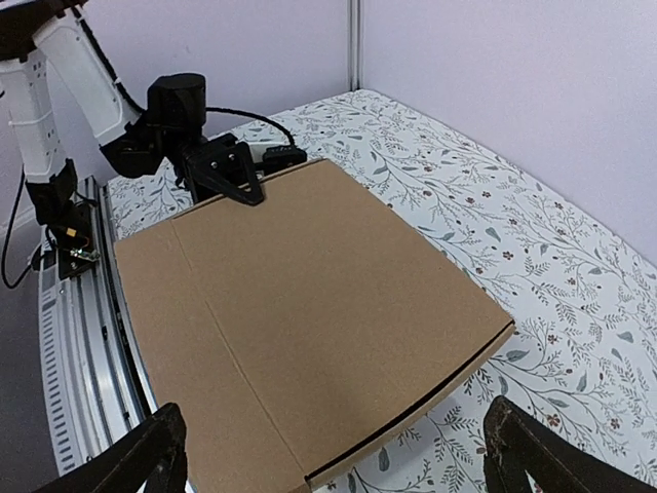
lateral delta fingertips to the box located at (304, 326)
Tell me briefly. Answer: For the box: 0.7 inches left.
Would the gripper still be short of the box after advancing 3.7 inches in the direction it points? Reply YES or NO. Answer: YES
